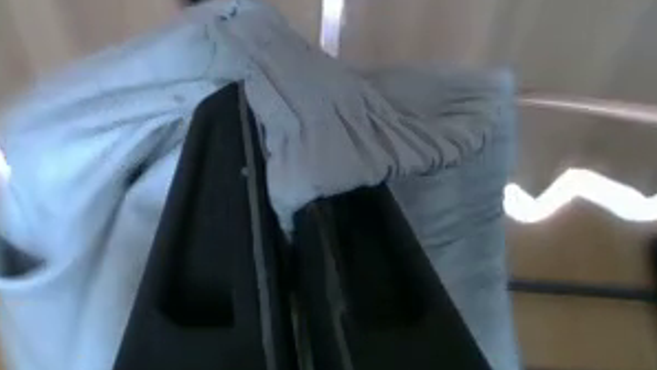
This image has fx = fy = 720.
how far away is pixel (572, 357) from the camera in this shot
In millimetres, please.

1284 millimetres

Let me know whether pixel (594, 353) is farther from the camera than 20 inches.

yes

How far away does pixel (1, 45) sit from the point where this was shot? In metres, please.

1.131 metres

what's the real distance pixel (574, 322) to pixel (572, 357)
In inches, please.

2.5 inches

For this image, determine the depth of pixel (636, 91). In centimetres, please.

116.8 centimetres

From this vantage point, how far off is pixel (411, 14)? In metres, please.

1.050 metres

